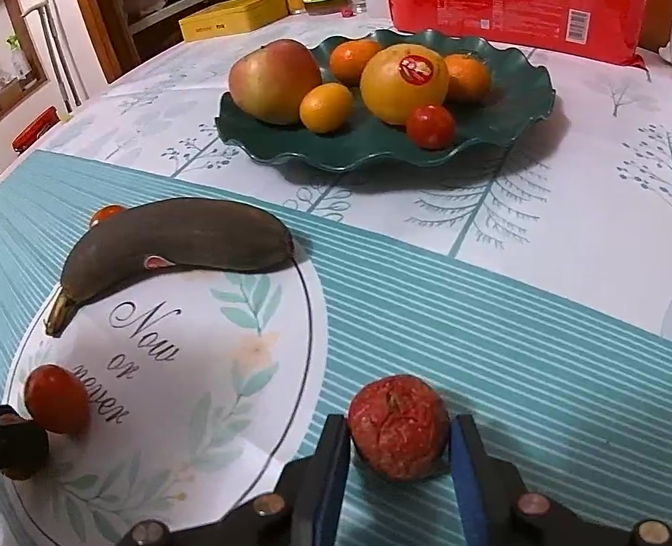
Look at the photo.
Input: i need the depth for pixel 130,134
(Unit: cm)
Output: Depth: 36.8 cm.
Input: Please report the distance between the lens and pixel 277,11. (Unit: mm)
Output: Its depth is about 595 mm.
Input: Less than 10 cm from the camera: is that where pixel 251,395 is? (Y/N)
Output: N
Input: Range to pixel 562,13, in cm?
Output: Approximately 31.7 cm.
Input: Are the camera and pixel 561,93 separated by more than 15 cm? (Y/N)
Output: Y
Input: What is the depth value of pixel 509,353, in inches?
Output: Depth: 5.6 in.
